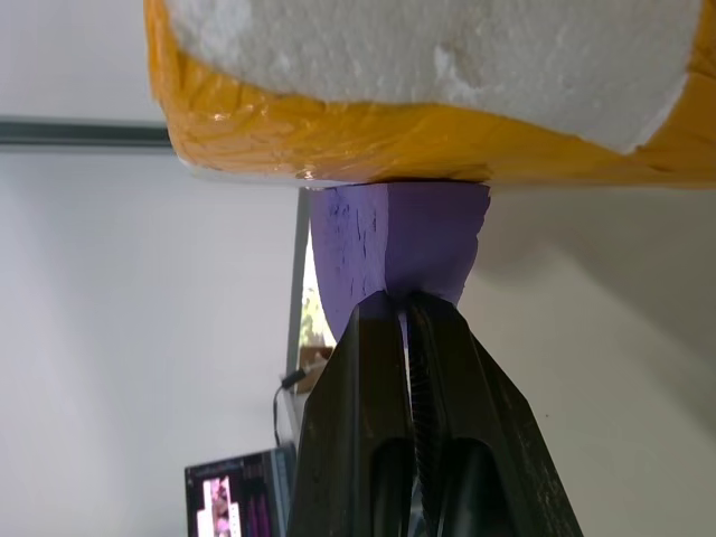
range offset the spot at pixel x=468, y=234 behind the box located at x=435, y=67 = 4.0 centimetres
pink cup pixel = Not in view
